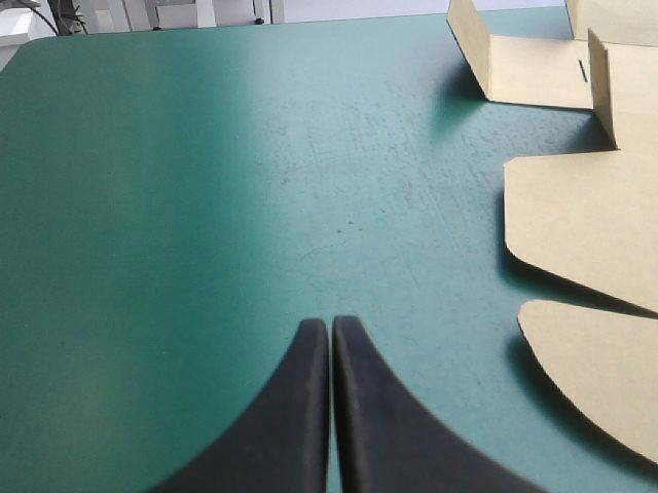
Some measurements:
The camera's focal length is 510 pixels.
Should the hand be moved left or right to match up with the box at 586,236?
My answer: right.

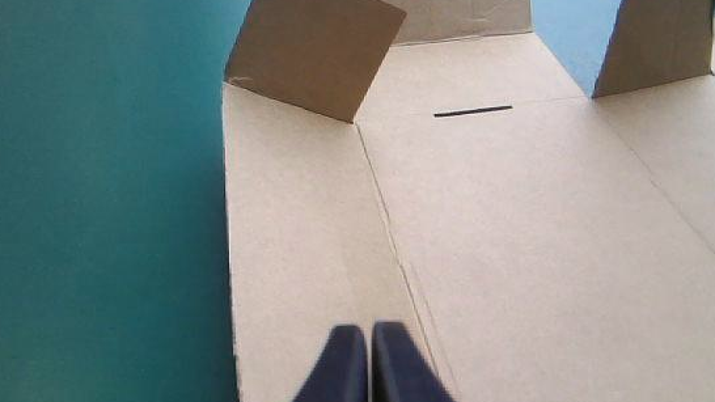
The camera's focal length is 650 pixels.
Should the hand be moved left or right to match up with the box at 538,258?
My answer: right.

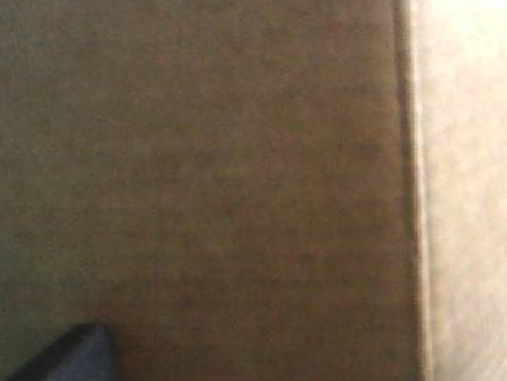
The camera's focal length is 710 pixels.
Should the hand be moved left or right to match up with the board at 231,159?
My answer: left.

